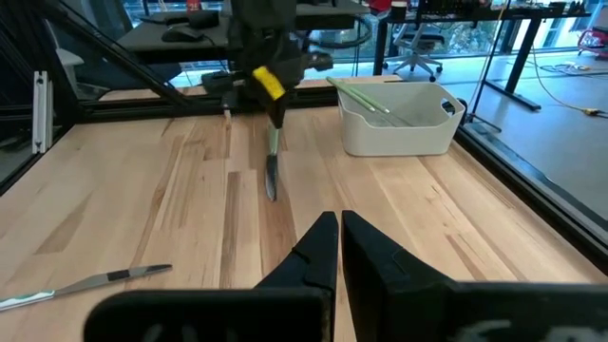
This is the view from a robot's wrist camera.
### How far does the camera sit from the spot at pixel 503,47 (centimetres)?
approx. 355.3 cm

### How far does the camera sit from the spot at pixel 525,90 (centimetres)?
approx. 314.1 cm

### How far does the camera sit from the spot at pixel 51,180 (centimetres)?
approx. 46.2 cm

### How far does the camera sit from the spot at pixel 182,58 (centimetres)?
approx. 92.1 cm

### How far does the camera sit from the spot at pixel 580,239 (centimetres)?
approx. 35.5 cm

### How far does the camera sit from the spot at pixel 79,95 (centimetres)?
approx. 62.4 cm

